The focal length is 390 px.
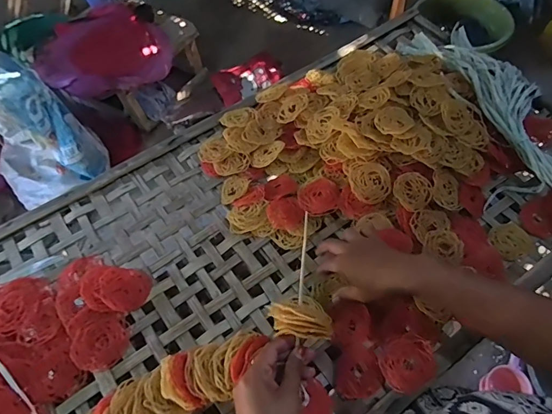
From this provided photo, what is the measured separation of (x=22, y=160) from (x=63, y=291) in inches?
58.85

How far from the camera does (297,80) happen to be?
2.545 feet

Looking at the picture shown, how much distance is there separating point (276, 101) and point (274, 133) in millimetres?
74

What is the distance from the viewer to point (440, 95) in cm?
60.8

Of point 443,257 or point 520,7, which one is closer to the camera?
point 443,257

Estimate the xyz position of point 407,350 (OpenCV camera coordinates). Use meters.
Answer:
(0.171, 0.185, 0.479)

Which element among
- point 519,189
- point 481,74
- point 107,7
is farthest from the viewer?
point 107,7

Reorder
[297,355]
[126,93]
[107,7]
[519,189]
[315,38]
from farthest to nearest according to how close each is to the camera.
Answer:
[315,38]
[107,7]
[126,93]
[519,189]
[297,355]

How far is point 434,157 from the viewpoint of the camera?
57.1 cm

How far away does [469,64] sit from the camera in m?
0.686

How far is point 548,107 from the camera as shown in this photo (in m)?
0.652

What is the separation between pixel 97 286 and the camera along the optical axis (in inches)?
23.16

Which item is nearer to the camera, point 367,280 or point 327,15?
point 367,280

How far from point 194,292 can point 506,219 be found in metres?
0.494

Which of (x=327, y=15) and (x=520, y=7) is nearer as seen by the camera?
(x=520, y=7)

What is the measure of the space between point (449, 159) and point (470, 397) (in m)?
0.364

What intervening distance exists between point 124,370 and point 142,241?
19.0 cm

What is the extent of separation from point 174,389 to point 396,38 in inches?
29.92

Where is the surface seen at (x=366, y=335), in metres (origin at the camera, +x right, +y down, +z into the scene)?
(0.121, 0.169, 0.500)

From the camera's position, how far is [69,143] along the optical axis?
1.638 metres

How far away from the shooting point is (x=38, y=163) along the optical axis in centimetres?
182.4

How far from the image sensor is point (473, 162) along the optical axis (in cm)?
58.2

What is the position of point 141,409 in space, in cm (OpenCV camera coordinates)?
(-15.1, 23.4, 48.2)
